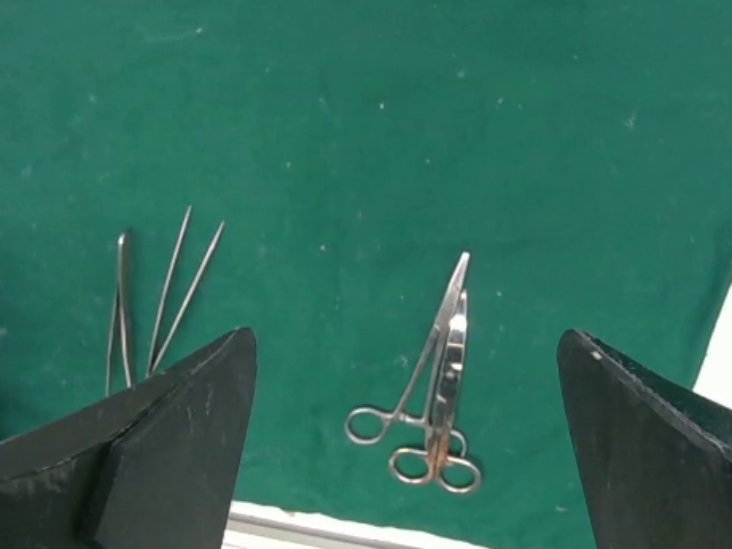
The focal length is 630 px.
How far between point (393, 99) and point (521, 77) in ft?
0.17

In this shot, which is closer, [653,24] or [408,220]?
[653,24]

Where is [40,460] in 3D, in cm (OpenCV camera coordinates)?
(-3.7, 2.1, 7.4)

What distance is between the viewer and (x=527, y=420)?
1.098ft

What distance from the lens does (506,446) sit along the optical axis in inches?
13.64

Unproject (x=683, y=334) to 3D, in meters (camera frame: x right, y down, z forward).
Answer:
(0.152, 0.029, 0.289)

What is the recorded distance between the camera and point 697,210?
0.847 feet

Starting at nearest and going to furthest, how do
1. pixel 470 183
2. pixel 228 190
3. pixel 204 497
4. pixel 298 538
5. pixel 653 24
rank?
1. pixel 204 497
2. pixel 653 24
3. pixel 470 183
4. pixel 228 190
5. pixel 298 538

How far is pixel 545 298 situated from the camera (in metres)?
0.29

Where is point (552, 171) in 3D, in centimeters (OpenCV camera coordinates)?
(8.0, -4.4, 26.4)

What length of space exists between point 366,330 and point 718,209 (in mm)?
175

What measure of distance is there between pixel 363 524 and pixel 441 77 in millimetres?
292

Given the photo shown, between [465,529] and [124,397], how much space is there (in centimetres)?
33.2

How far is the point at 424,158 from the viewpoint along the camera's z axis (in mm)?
273

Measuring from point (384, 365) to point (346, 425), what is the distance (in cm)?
5.1

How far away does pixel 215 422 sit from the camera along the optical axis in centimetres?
12.0

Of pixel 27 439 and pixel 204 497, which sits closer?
pixel 27 439

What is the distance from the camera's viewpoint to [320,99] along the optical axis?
269 mm

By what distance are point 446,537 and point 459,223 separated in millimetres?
219

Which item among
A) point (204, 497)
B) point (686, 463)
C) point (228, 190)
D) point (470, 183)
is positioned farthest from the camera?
point (228, 190)

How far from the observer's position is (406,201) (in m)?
0.28

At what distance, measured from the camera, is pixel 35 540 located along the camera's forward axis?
0.07 meters
